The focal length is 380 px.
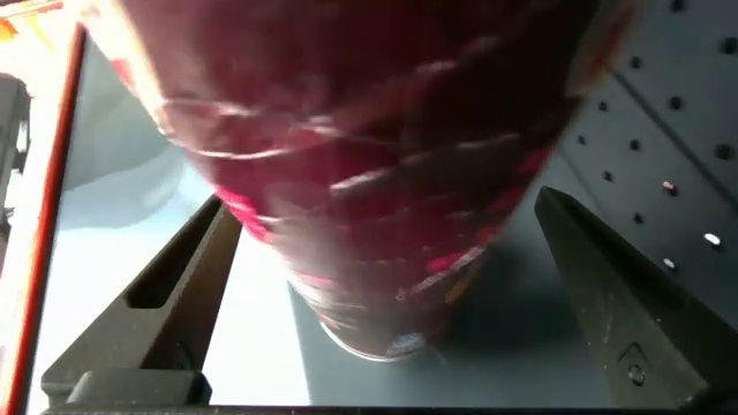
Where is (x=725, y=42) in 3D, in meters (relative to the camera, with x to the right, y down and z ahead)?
(0.128, -0.059, 0.132)

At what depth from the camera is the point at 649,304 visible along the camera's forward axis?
0.247ft

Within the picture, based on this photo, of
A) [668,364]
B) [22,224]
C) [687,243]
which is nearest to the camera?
[668,364]

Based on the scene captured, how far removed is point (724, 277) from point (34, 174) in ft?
1.19

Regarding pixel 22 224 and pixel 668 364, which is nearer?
pixel 668 364

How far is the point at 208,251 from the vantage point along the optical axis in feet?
0.30

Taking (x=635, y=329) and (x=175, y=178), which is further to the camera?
(x=175, y=178)

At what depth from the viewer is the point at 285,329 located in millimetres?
181

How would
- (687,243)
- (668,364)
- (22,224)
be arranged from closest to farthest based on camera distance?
(668,364) < (687,243) < (22,224)

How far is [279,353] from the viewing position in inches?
6.92

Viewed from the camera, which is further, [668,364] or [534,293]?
[534,293]

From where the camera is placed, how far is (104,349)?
6.8cm

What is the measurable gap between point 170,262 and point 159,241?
0.14 meters

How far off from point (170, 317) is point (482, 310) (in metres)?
0.14

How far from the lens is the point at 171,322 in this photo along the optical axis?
2.95 inches

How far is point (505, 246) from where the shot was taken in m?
0.20

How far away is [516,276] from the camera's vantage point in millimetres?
187

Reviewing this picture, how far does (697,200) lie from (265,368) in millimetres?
199

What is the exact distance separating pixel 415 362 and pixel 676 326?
116 millimetres

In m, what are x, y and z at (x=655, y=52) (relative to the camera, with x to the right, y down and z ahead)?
(0.122, -0.066, 0.157)

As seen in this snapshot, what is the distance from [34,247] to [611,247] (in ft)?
0.89

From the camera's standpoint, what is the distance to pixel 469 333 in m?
0.17

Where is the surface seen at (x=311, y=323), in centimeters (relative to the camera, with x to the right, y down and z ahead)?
(-2.6, 5.6, 18.1)
